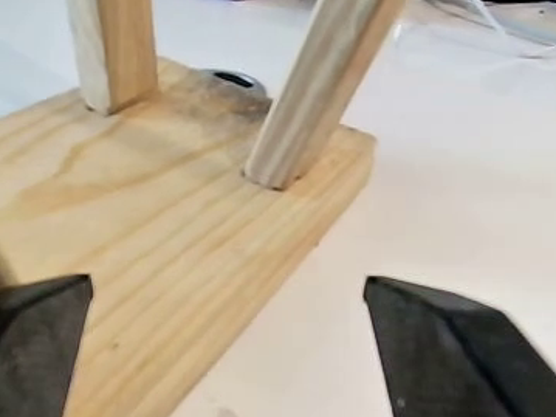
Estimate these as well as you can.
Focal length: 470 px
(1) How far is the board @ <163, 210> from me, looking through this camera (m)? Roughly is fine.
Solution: Roughly 0.17 m.
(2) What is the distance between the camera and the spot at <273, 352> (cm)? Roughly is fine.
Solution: Roughly 15 cm.
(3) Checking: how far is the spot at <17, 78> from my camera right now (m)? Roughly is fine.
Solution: Roughly 0.27 m.
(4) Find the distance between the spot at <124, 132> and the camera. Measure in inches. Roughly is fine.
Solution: Roughly 8 in.
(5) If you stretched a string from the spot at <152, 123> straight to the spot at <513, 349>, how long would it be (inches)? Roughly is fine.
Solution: Roughly 7 in.
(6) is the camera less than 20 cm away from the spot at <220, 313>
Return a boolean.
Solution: True
